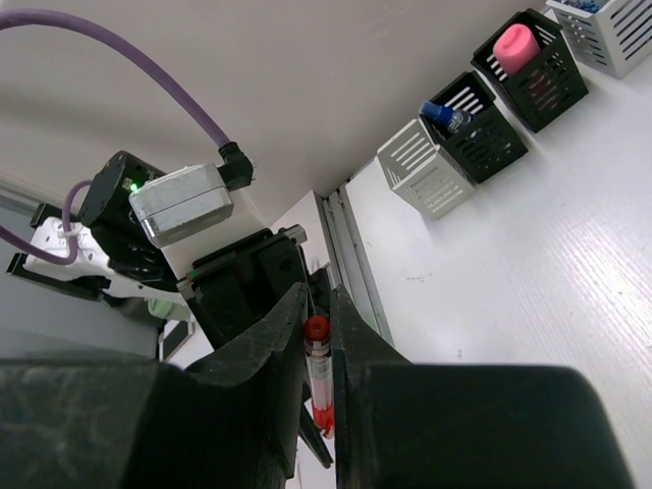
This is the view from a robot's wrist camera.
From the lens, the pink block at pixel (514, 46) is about 43.5 cm away.
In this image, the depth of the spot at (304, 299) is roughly 13.0 cm.
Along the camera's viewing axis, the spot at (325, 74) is 64.5 cm out.
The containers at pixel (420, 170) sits 49.7 cm from the camera.
